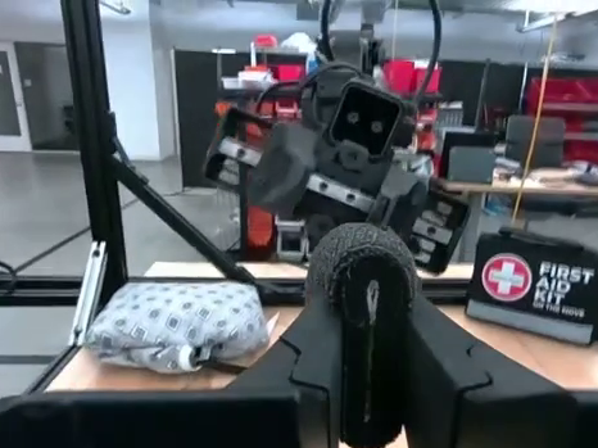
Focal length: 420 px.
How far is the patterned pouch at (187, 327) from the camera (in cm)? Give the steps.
Real size: about 21.8 cm
Endpoints: (90, 327), (271, 327)
Apparent size = 271 - 90 = 181 px
Distance from the camera = focal length * real size / apparent size = 420 * 21.8 / 181 = 50.6 cm
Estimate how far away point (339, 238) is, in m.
0.099
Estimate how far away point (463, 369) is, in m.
0.063
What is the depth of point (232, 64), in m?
4.009
